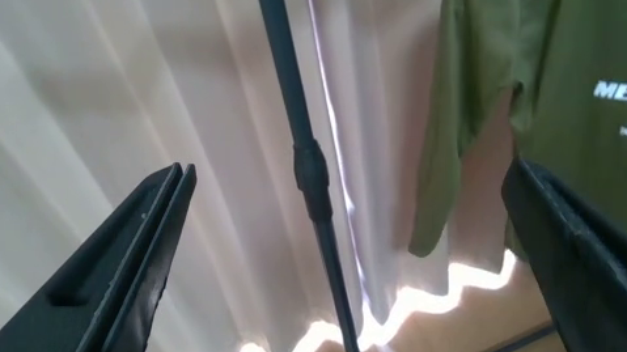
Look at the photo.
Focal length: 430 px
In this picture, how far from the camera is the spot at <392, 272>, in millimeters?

1051 mm.

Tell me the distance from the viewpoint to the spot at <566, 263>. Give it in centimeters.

10.6 cm.

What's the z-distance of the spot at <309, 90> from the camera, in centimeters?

69.5 cm.

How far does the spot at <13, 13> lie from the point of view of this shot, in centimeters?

52.3 cm.

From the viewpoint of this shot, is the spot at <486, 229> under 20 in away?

No.

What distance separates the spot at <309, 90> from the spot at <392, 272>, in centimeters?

55.2 cm.

